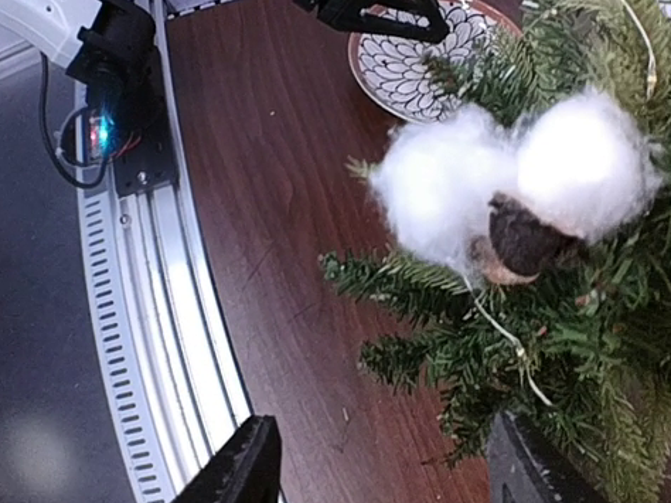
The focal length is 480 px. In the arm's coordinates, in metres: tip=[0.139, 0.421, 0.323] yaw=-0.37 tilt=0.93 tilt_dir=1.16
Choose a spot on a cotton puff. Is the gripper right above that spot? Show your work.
Cotton puff: at (589, 179)
Where the gripper would land: (366, 436)
Offset right in the picture ≈ 0.039 m
Offset up in the picture ≈ 0.044 m
Picture right, in the arm's axes = (cos(yaw), sin(yaw)) = (cos(-0.37), sin(-0.37)) = (0.932, -0.362)
Picture up, in the arm's axes = (-sin(yaw), cos(yaw)) = (0.362, 0.932)
Move = offset right * picture right + offset up * picture up = 0.039 * (0.932, -0.362) + 0.044 * (0.362, 0.932) = (0.052, 0.027) m
Target = tip + move = (0.139, 0.421) + (0.052, 0.027) = (0.191, 0.448) m
Distance to move = sqrt(0.052^2 + 0.027^2) = 0.059 m
Lined up (within 0.02 m)? 0.059 >= 0.02, so no
